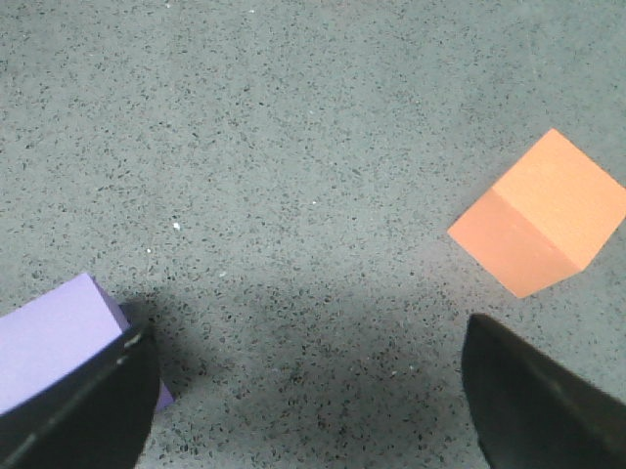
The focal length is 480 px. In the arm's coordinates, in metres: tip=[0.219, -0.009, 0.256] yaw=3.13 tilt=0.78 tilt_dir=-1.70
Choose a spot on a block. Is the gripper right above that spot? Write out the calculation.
Block: at (55, 332)
Spot straight below the gripper: (290, 399)
Error right in the picture ≈ -0.097 m
Error up in the picture ≈ 0.022 m
Picture right, in the arm's axes = (cos(yaw), sin(yaw)) = (cos(3.13), sin(3.13)) = (-1.000, 0.012)
Picture up, in the arm's axes = (-sin(yaw), cos(yaw)) = (-0.012, -1.000)
Move = error right × picture right + error up × picture up = -0.097 × (-1.000, 0.012) + 0.022 × (-0.012, -1.000) = (0.097, -0.023) m
New position = tip + move = (0.219, -0.009) + (0.097, -0.023) = (0.316, -0.032) m
Length of the move = √(0.097² + (-0.023)²) = 0.100 m
Lined up (within 0.02 m)? 0.100 ≥ 0.02, so no
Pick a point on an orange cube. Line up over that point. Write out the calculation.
Orange cube: at (544, 220)
Spot straight below the gripper: (290, 399)
Error right in the picture ≈ 0.127 m
Error up in the picture ≈ 0.082 m
Picture right, in the arm's axes = (cos(yaw), sin(yaw)) = (cos(3.13), sin(3.13)) = (-1.000, 0.012)
Picture up, in the arm's axes = (-sin(yaw), cos(yaw)) = (-0.012, -1.000)
Move = error right × picture right + error up × picture up = 0.127 × (-1.000, 0.012) + 0.082 × (-0.012, -1.000) = (-0.128, -0.080) m
New position = tip + move = (0.219, -0.009) + (-0.128, -0.080) = (0.091, -0.089) m
Length of the move = √((-0.128)² + (-0.080)²) = 0.151 m
Lined up to begin with (within 0.02 m)? 0.151 ≥ 0.02, so no
